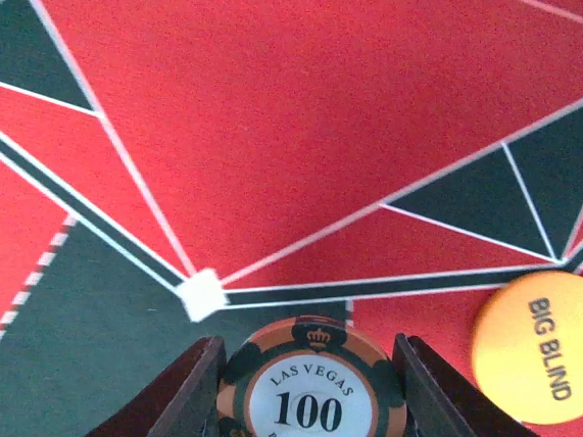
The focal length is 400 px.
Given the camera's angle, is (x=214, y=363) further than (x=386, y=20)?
No

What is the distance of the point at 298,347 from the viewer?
0.081m

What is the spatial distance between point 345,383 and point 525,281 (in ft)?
0.233

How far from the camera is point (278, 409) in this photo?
8.3cm

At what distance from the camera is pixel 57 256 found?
121mm

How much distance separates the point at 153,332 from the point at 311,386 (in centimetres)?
6.3

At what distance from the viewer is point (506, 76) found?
4.36 inches

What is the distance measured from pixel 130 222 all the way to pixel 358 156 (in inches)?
2.76

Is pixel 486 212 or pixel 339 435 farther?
pixel 486 212

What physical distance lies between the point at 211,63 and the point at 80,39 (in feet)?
0.122

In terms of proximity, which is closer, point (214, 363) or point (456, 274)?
point (214, 363)

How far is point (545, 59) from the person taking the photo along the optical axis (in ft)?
0.360

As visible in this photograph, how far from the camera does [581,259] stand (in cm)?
11.8

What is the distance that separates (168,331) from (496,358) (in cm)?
10.1

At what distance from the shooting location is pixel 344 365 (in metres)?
0.081

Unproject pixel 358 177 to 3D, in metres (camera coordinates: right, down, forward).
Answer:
(0.020, -0.012, 0.116)

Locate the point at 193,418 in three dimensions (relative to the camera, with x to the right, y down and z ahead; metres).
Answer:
(-0.018, 0.036, 0.072)

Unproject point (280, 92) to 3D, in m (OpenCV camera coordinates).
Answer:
(-0.003, -0.036, 0.113)

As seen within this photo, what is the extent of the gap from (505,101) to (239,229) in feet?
0.281

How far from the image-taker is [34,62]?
0.369 feet

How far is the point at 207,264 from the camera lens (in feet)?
0.395
